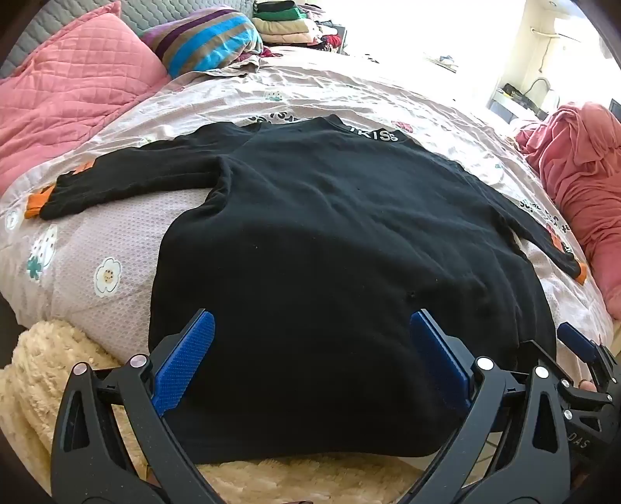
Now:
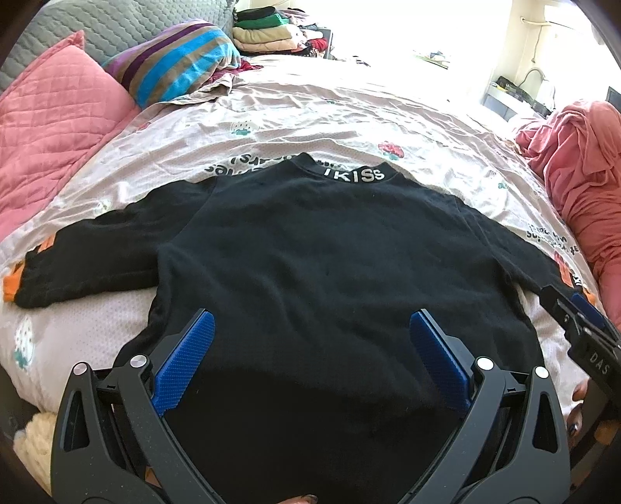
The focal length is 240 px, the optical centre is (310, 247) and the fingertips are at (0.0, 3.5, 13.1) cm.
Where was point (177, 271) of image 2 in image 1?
[237, 170]
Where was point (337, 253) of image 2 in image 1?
[363, 178]
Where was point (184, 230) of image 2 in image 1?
[237, 150]
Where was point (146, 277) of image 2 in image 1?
[203, 176]
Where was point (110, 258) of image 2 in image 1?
[163, 166]
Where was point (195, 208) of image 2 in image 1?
[245, 139]
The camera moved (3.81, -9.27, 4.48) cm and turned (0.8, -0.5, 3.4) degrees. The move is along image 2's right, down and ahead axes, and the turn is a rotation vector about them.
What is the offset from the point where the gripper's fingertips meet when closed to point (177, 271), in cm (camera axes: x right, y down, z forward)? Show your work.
In image 1: (237, 170)
Lens distortion: too large to triangulate
Depth by eye ≈ 18.6 cm
Right of the camera ≈ -11.5 cm
Down from the camera ≈ 2.1 cm
Offset = (right, down, depth) - fingertips = (-11.5, 2.1, 18.6) - (0.0, 3.5, 13.1) = (-11.5, -1.4, 5.5) cm
Between the fingers? no
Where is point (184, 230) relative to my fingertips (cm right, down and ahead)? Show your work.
In image 1: (237, 150)
Lens distortion: too large to triangulate
Depth by eye ≈ 22.8 cm
Right of the camera ≈ -13.3 cm
Down from the camera ≈ -1.8 cm
Offset = (right, down, depth) - fingertips = (-13.3, -1.8, 22.8) - (0.0, 3.5, 13.1) = (-13.3, -5.3, 9.7) cm
Between the fingers? no
